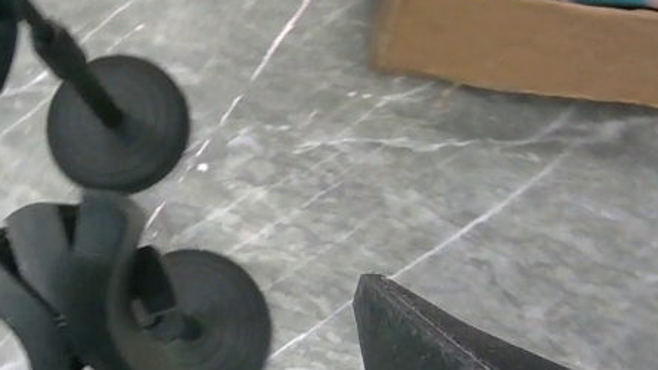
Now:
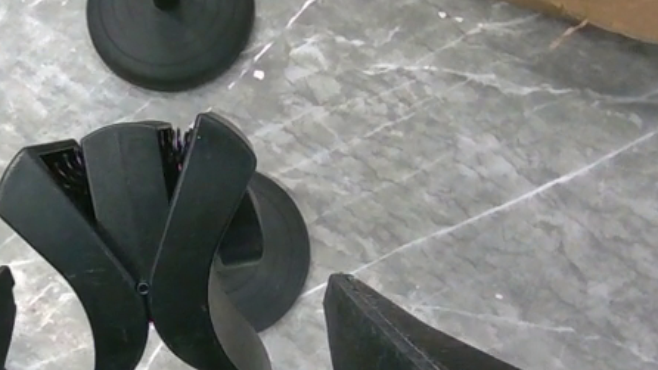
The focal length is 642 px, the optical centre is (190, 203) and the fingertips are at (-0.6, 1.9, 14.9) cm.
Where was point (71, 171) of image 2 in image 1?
[3, 245]
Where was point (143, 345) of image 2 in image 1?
out of view
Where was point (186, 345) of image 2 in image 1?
[97, 360]
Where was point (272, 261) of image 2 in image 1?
[235, 329]
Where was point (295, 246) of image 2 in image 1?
[254, 313]
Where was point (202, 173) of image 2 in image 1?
[92, 228]
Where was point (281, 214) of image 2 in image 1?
[236, 286]
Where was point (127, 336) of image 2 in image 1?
[53, 360]
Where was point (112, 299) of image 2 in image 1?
[39, 334]
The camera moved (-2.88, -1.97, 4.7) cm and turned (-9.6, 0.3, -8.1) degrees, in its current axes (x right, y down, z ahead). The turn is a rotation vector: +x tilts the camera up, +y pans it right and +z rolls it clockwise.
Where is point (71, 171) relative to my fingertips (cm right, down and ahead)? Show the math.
Same point in image 1: (3, 245)
Lens distortion: small
With the camera's turn undone = (3, 245) rotated by (9.6, -0.3, 8.1) degrees = (2, 110)
Parallax in x = 2 - 71 = -69 px
Pixels from centre = 2 - 190 = -188 px
Depth = (focal length * move right - pixels from centre * move ahead) / parallax = (642 * (-2.88) - (-188) * 4.7) / (-69) = (-1848.96 - (-883.6)) / (-69) = -965.36 / (-69) = 14.0 cm
Right of the camera = (x - centre x) * depth / focal length = (71 - 190) * 14.0 / 642 = -2.6 cm
Down from the camera = (y - centre y) * depth / focal length = (171 - 203) * 14.0 / 642 = -0.7 cm
Offset = (right, down, depth) - fingertips = (-2.6, -0.7, 14.0) - (-0.6, 1.9, 14.9) = (-2.0, -2.6, -0.9) cm
Would closing now pinch that exact spot? no
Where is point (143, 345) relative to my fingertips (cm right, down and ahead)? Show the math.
Same point in image 1: out of view, so can't triangulate
Depth ≈ 13.2 cm
Right of the camera = (x - centre x) * depth / focal length = (143 - 190) * 13.2 / 642 = -1.0 cm
Down from the camera = (y - centre y) * depth / focal length = (345 - 203) * 13.2 / 642 = 2.9 cm
Offset = (right, down, depth) - fingertips = (-1.0, 2.9, 13.2) - (-0.6, 1.9, 14.9) = (-0.4, 1.0, -1.7) cm
Would closing now pinch that exact spot? yes
